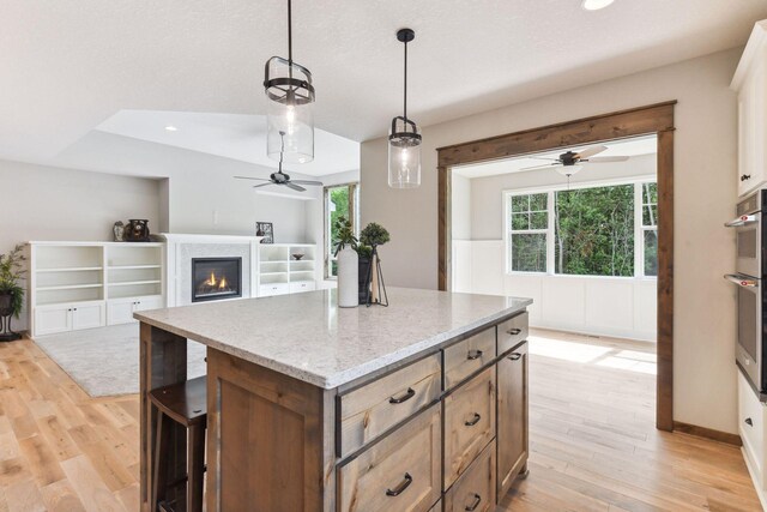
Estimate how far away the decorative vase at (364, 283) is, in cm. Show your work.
Opposite edges: (365, 257), (363, 304)
Actual size ≈ 25.4 cm
Size in the image = √((365 - 363)² + (304 - 257)²) = 47 px
Focal length ≈ 380 px
Depth = focal length · actual size / size in the image = 380 · 25.4 / 47 = 205.4 cm
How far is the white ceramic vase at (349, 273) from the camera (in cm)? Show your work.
Opposite edges: (347, 245), (347, 307)
Actual size ≈ 31.8 cm
Size in the image = 307 - 245 = 62 px
Depth = focal length · actual size / size in the image = 380 · 31.8 / 62 = 194.9 cm
